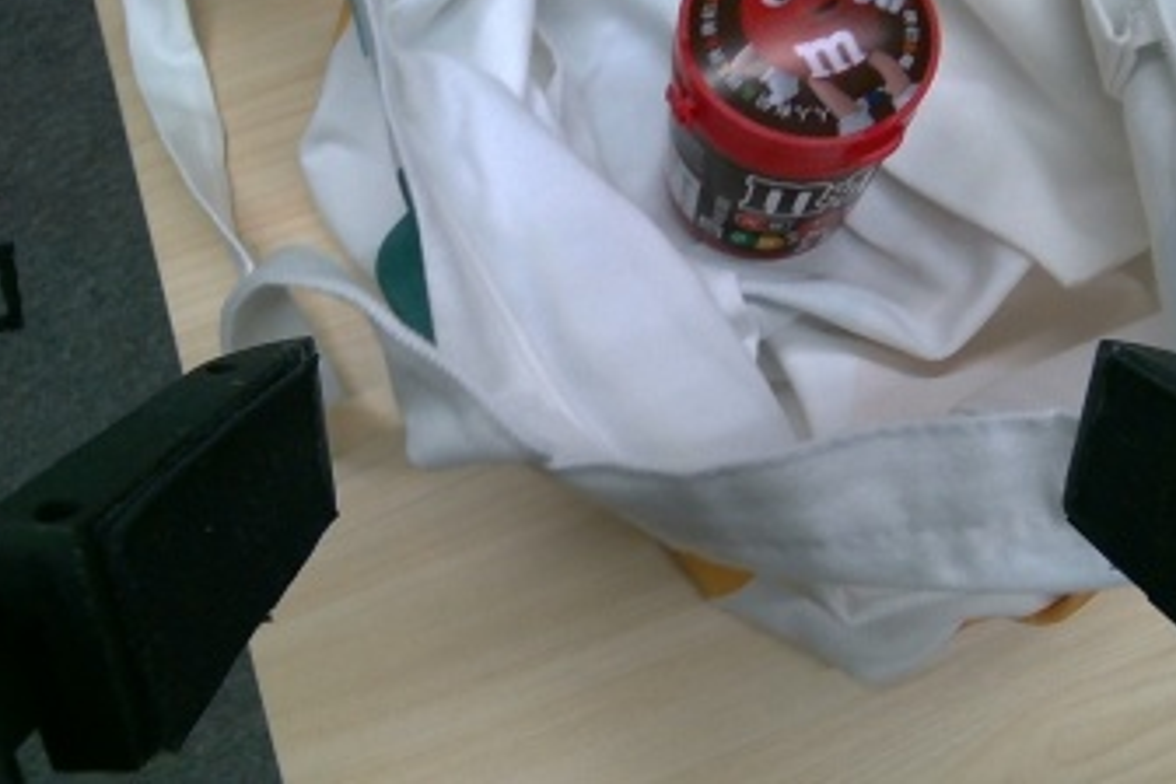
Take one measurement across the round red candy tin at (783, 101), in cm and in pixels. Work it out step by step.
Real span ≈ 5.9 cm
Endpoints: (670, 101), (918, 101)
Apparent span = 918 − 670 = 248 px
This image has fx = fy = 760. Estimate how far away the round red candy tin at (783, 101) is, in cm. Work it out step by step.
Depth = focal length × real span ÷ apparent span = 760 × 5.9 ÷ 248 = 18.1 cm
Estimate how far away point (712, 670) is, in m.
0.223
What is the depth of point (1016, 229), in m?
0.219
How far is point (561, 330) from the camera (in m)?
0.181
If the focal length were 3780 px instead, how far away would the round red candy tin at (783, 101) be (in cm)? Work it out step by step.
Depth = focal length × real span ÷ apparent span = 3780 × 5.9 ÷ 248 = 89.9 cm
